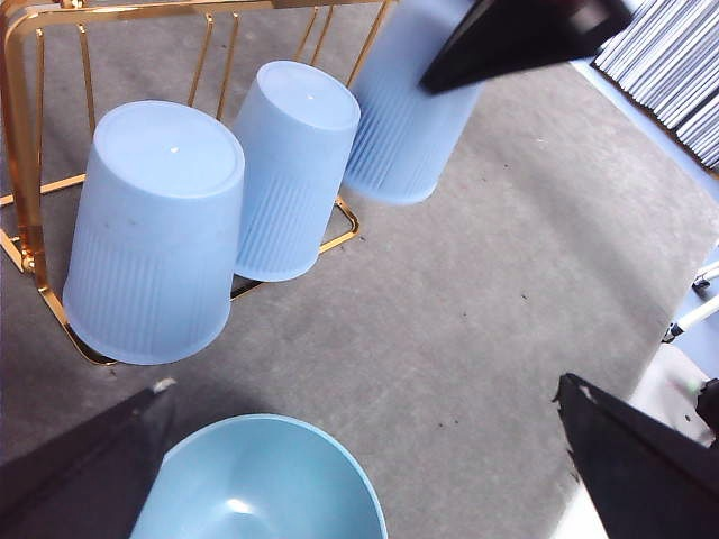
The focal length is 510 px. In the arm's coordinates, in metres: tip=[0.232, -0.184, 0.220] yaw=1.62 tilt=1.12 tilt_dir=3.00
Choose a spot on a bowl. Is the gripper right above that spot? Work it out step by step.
Bowl: pixel (264, 483)
Going straight down, the gripper lands: below the picture
Error right in the picture ~ 0.008 m
Error up in the picture ~ 0.038 m
Picture right, in the arm's axes = (cos(yaw), sin(yaw)) = (cos(1.62), sin(1.62)) = (-0.049, 0.999)
Picture up, in the arm's axes = (-sin(yaw), cos(yaw)) = (-0.999, -0.049)
Move = error right * picture right + error up * picture up = 0.008 * (-0.049, 0.999) + 0.038 * (-0.999, -0.049) = (-0.038, 0.006) m
New position = tip + move = (0.232, -0.184) + (-0.038, 0.006) = (0.194, -0.178) m
Distance to move = sqrt((-0.038)**2 + 0.006**2) = 0.038 m
Lined up (within 0.02 m)? 0.038 >= 0.02, so no
